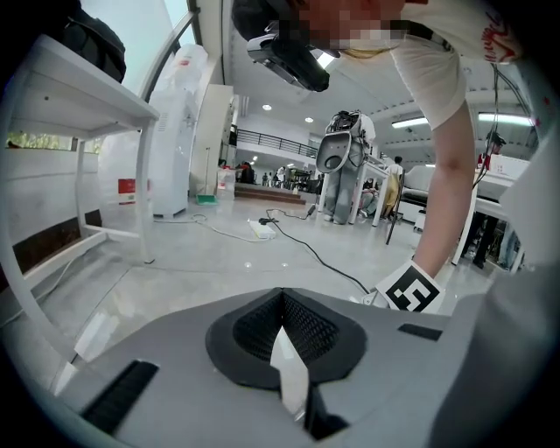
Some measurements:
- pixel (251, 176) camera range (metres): 3.7
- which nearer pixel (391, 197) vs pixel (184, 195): pixel (184, 195)
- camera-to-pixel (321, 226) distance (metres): 1.2
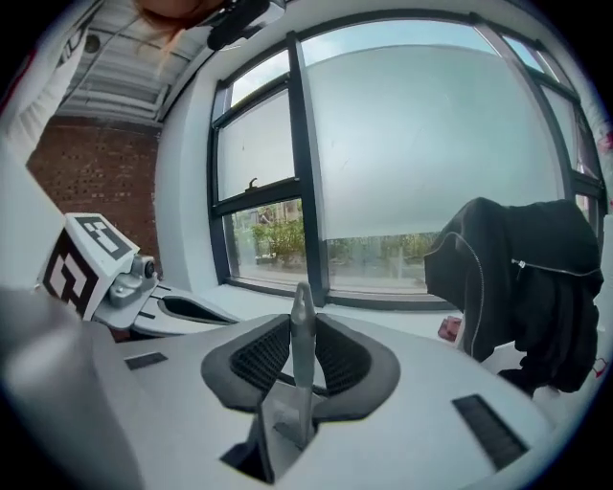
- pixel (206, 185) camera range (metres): 1.1
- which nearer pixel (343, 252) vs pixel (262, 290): pixel (343, 252)
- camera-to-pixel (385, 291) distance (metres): 0.7
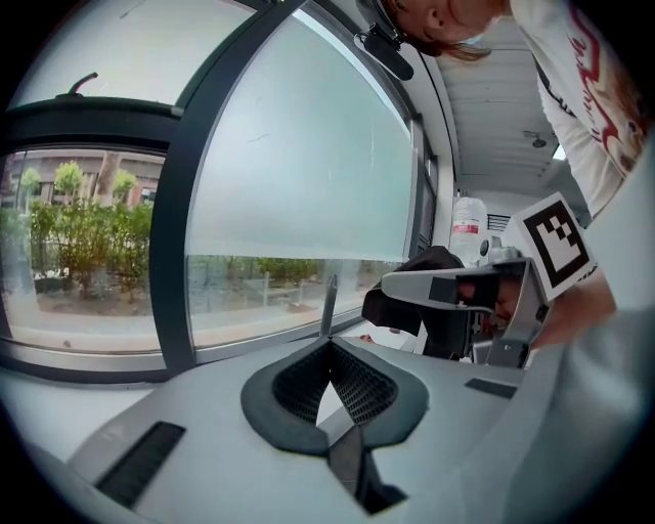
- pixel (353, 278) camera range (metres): 1.0
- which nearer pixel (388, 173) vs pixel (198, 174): pixel (198, 174)
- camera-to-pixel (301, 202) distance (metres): 0.6
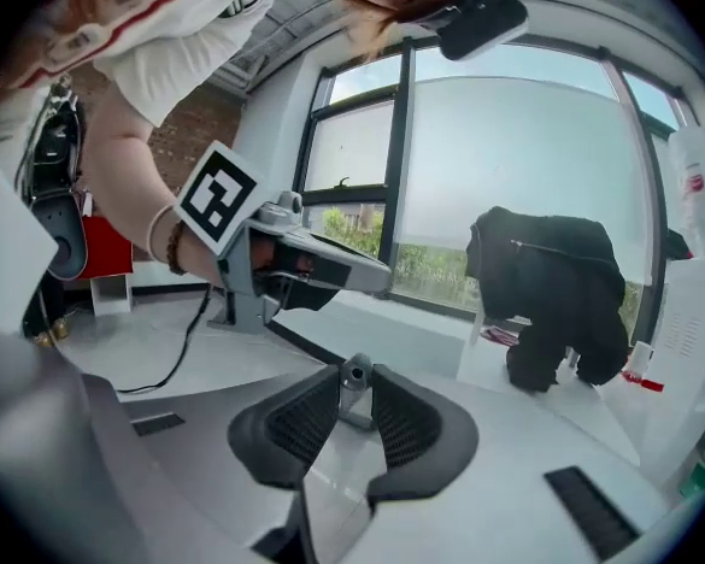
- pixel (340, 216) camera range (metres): 1.3
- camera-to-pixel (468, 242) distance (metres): 0.9
